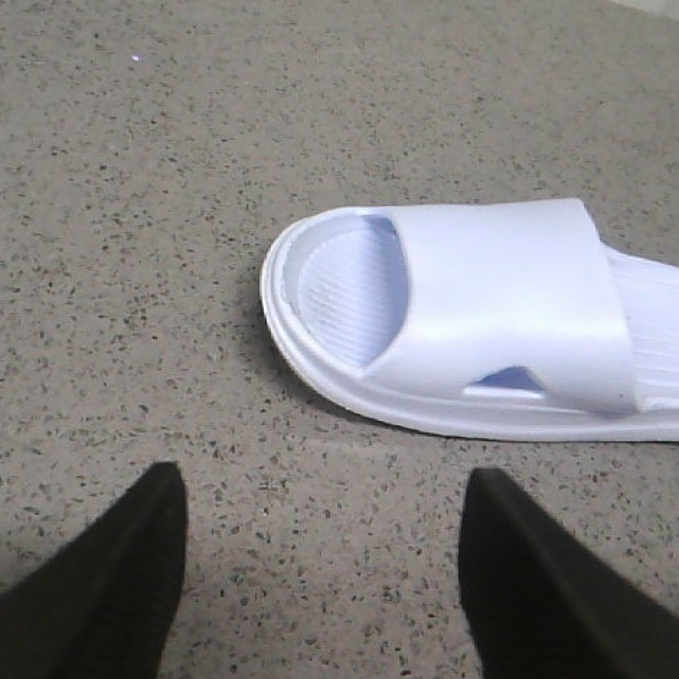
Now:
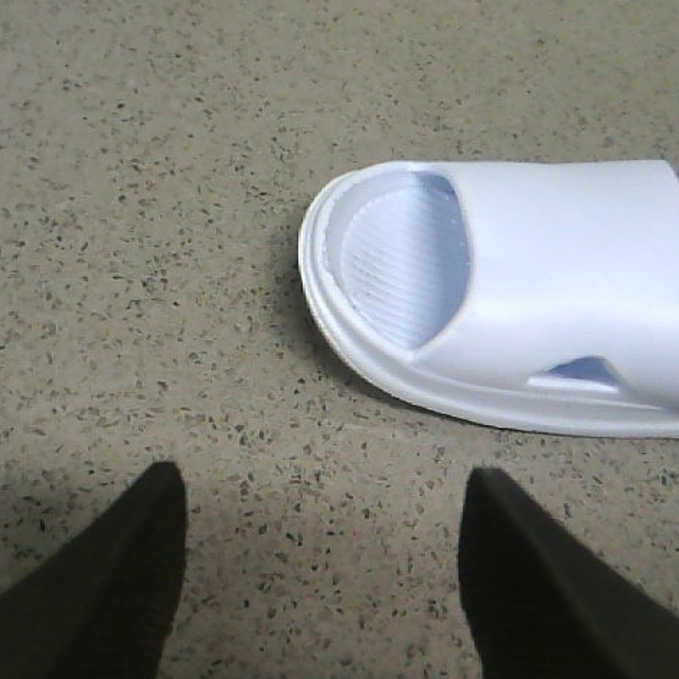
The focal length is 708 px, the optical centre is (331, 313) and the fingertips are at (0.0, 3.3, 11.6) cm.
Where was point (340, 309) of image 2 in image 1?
[298, 334]
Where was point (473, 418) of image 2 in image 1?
[420, 428]
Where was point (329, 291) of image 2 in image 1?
[287, 320]
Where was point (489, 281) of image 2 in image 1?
[426, 305]
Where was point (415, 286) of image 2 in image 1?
[366, 314]
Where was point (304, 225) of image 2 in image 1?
[265, 264]
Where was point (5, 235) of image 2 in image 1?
[2, 283]
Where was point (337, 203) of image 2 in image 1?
[293, 244]
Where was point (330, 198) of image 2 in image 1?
[287, 240]
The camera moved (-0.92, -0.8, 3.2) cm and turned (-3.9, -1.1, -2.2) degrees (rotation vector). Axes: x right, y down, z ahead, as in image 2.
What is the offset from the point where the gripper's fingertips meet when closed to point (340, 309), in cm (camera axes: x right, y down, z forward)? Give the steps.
In image 1: (298, 334)
Lens distortion: small
Without the rotation = (298, 334) rotated by (3.9, 1.1, 2.2) degrees = (312, 285)
Parallax in x = 312 - 340 = -28 px
Pixels from centre = 312 - 331 = -19 px
Depth = (focal length × move right - pixels from centre × move ahead) / parallax = (708 × (-0.92) - (-19) × 3.2) / (-28) = (-651.36 - (-60.8)) / (-28) = -590.56 / (-28) = 21.1 cm
Right of the camera = (x - centre x) × depth / focal length = (340 - 331) × 21.1 / 708 = 0.3 cm
Down from the camera = (y - centre y) × depth / focal length = (309 - 313) × 21.1 / 708 = -0.1 cm
Offset = (right, down, depth) - fingertips = (0.3, -0.1, 21.1) - (0.0, 3.3, 11.6) = (0.3, -3.4, 9.5) cm
Is that point where the fingertips would close? no
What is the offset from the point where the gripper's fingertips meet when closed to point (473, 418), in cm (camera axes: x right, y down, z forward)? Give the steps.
In image 1: (420, 428)
Lens distortion: small
Without the rotation = (420, 428) rotated by (3.9, 1.1, 2.2) degrees = (429, 383)
Parallax in x = 429 - 473 = -44 px
Pixels from centre = 429 - 331 = 98 px
Depth = (focal length × move right - pixels from centre × move ahead) / parallax = (708 × (-0.92) - 98 × 3.2) / (-44) = (-651.36 - 313.6) / (-44) = -964.96 / (-44) = 21.9 cm
Right of the camera = (x - centre x) × depth / focal length = (473 - 331) × 21.9 / 708 = 4.4 cm
Down from the camera = (y - centre y) × depth / focal length = (418 - 313) × 21.9 / 708 = 3.2 cm
Offset = (right, down, depth) - fingertips = (4.4, 3.2, 21.9) - (0.0, 3.3, 11.6) = (4.4, -0.1, 10.3) cm
Is that point where the fingertips would close? no
